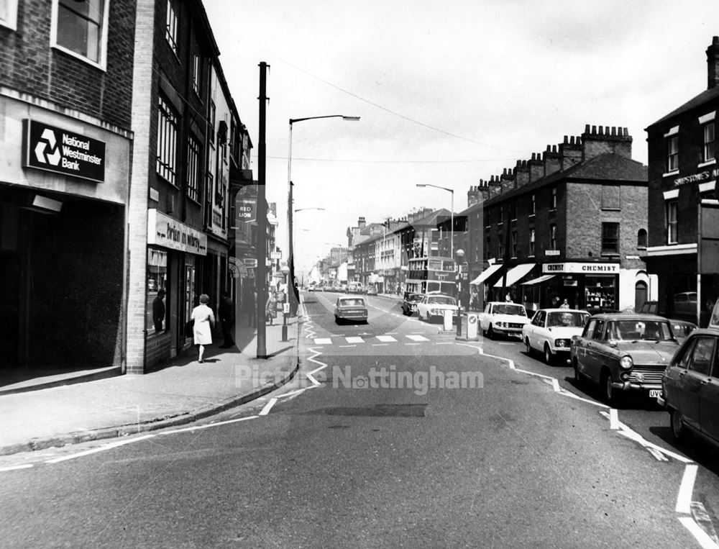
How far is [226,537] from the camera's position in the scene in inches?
171

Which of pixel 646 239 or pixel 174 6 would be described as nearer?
pixel 174 6

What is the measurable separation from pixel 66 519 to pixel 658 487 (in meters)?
5.40

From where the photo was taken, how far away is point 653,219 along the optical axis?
2864cm

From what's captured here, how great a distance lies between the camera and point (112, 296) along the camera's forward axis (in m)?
12.4

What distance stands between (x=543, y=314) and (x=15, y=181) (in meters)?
14.1

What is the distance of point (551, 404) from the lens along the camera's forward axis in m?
10.2

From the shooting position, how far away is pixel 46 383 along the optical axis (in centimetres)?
1067

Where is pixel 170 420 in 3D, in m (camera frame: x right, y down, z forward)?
(-2.77, 2.14, 8.48)

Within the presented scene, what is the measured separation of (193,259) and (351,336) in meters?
8.57

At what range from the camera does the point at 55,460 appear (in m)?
6.59

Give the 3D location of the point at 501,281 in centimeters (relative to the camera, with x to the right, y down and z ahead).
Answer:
(1165, 59, 4741)

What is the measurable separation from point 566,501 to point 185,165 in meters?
14.9

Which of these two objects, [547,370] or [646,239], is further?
[646,239]

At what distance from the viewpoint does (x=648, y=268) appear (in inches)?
1132

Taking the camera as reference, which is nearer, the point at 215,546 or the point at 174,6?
the point at 215,546

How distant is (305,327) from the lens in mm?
29969

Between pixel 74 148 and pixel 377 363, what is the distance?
9266 millimetres

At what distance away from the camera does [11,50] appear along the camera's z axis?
31.8ft

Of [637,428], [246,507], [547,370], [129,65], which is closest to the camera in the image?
[246,507]

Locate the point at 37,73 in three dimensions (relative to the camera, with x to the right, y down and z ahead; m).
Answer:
(-5.64, -3.52, 10.11)

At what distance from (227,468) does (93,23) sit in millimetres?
9706

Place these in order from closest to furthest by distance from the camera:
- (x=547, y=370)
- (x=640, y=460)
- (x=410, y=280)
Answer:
(x=640, y=460) → (x=547, y=370) → (x=410, y=280)
